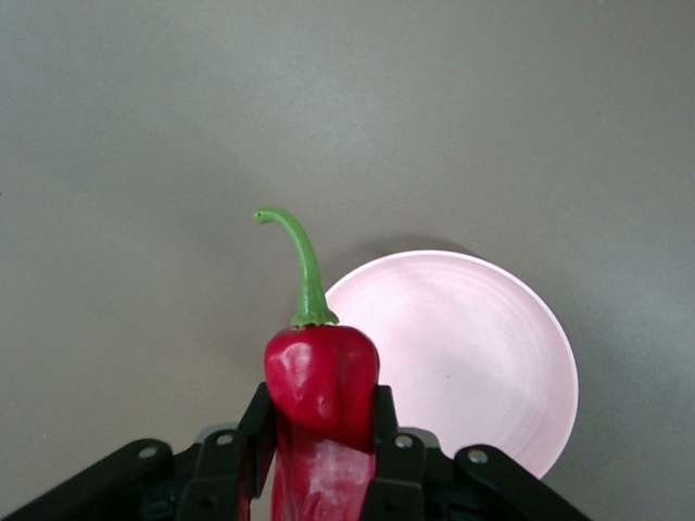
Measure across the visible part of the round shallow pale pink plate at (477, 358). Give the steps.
Real size ≈ 18.5 cm
Edge pixels: (407, 252), (541, 476)
Apparent size = √((541 − 407)² + (476 − 252)²) = 261 px
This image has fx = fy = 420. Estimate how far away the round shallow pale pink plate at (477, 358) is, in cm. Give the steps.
Depth = focal length × real size ÷ apparent size = 420 × 18.5 ÷ 261 = 29.8 cm
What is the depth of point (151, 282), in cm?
35.6
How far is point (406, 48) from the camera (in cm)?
29.5
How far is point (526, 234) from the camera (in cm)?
29.7
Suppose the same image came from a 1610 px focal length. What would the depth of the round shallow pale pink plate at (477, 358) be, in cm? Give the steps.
Depth = focal length × real size ÷ apparent size = 1610 × 18.5 ÷ 261 = 114.1 cm
